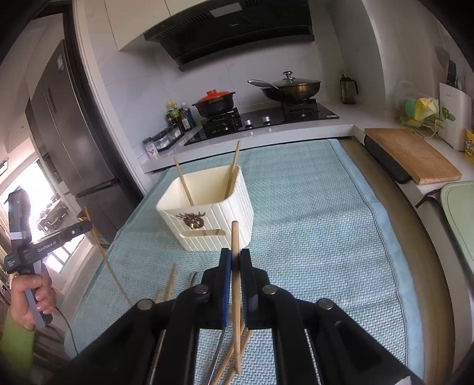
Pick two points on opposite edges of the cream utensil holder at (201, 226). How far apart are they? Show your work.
Real size ~ 17.6 cm
Opposite edges: (196, 171), (213, 250)
Apparent size = sqrt((213 - 196)**2 + (250 - 171)**2) = 81 px
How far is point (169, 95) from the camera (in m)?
1.114
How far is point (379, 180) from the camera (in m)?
0.373
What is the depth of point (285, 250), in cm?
32.2
